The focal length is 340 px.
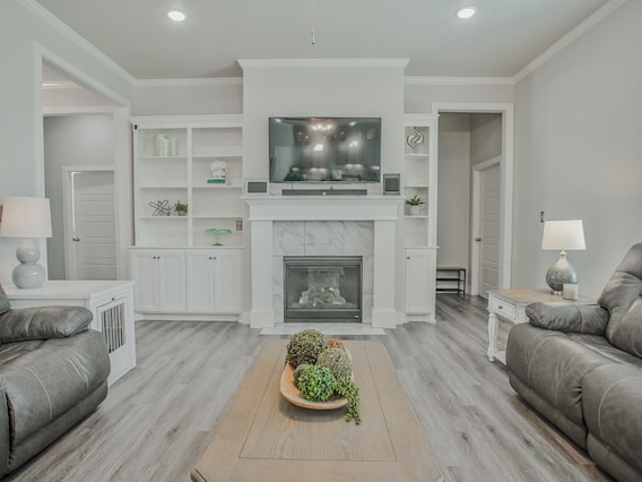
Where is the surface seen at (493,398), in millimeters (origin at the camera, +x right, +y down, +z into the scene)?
(1165, 1066, 2324)

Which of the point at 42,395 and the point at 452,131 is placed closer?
the point at 42,395

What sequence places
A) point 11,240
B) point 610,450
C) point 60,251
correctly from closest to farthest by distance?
point 610,450 < point 11,240 < point 60,251

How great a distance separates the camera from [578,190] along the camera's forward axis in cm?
326

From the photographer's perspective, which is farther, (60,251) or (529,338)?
(60,251)

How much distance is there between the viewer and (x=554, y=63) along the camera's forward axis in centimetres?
361

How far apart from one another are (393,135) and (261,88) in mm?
1615

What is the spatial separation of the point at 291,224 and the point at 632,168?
3.07 metres

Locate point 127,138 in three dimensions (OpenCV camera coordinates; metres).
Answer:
(-2.43, -1.28, 4.32)

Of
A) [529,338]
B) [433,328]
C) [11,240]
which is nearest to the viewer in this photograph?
[529,338]

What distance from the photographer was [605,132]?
293 cm

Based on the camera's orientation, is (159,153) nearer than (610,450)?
No

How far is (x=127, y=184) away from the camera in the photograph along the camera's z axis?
434 cm

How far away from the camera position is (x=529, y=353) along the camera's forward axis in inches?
82.1

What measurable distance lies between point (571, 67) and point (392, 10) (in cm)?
189

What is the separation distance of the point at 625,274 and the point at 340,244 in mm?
2475

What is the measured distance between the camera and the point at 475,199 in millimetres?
5632

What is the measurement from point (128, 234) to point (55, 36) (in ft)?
7.06

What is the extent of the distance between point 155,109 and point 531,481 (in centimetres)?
506

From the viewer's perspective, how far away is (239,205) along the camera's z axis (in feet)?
14.6

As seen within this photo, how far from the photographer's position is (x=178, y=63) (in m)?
3.97

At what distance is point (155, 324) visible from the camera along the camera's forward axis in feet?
13.5

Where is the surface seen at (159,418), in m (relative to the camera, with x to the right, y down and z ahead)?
(-0.98, 1.07, 2.09)
